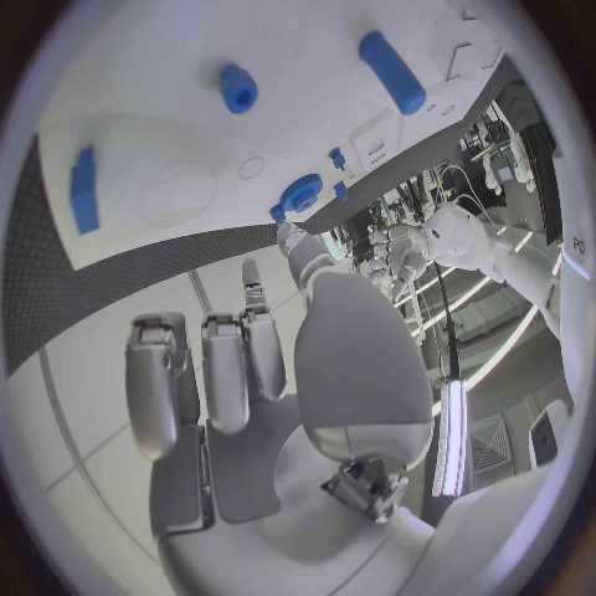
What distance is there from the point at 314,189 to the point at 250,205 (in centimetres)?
8.8

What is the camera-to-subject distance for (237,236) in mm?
266

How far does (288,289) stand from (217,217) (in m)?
1.167

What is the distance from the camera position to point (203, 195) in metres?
0.122

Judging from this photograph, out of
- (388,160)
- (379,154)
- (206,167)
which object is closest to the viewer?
(206,167)

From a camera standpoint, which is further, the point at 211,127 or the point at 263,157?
the point at 263,157

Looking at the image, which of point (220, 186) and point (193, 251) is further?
point (193, 251)

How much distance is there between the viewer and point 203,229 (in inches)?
6.72

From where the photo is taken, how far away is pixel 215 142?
82 millimetres

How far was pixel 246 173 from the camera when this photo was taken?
129 millimetres

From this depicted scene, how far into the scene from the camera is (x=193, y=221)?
0.146 meters

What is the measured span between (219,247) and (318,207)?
0.720ft

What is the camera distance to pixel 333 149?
15.8 cm

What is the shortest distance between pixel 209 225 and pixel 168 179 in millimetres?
91

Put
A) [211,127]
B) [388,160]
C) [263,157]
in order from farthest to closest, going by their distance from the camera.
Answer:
[388,160]
[263,157]
[211,127]

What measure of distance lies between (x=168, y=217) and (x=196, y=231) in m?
0.052

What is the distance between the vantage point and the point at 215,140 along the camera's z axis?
0.081 metres

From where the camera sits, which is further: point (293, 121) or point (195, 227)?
point (195, 227)

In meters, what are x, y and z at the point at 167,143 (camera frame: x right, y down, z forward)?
(-0.068, -0.067, 0.061)

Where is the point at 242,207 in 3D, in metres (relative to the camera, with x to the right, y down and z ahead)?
(-0.059, -0.086, 0.183)

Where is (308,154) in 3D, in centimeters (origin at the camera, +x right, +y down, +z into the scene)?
(1.6, -11.8, 14.9)

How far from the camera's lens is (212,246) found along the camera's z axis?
24.1cm
